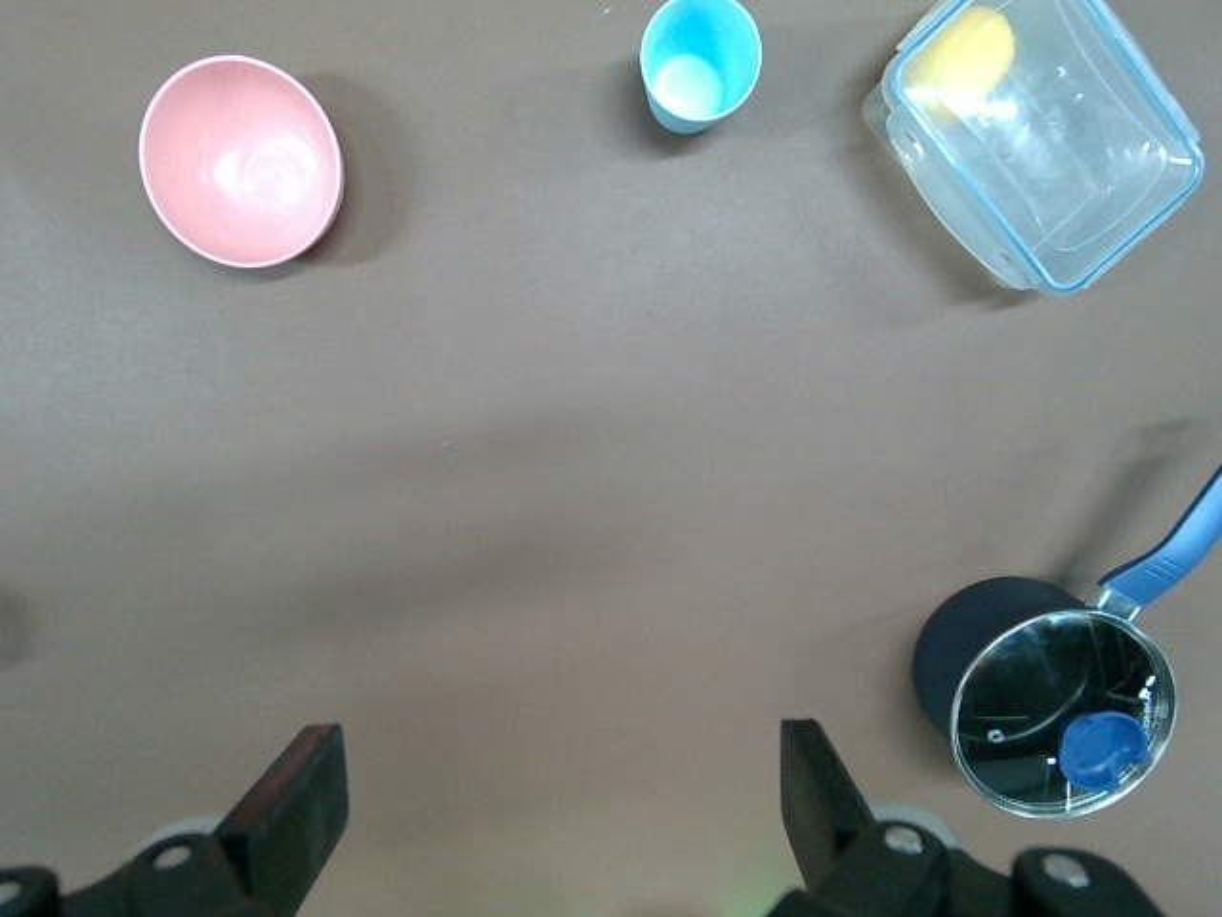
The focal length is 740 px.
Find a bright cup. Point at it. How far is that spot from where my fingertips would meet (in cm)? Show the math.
Where the fingertips would meet: pixel (567, 730), depth ≈ 16.4 cm
Bright cup: pixel (701, 48), depth ≈ 52.2 cm
Forward = object depth - fingertip depth = 52.2 - 16.4 = 35.8 cm
Right of the fingertips ≈ 7.2 cm
Down from the fingertips ≈ -35.3 cm
Straight-line distance = √(forward² + right² + down²) = √(35.8² + 7.2² + (-35.3)²) = 50.8 cm
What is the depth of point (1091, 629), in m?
0.563
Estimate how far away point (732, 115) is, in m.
0.542
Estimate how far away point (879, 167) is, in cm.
55.0
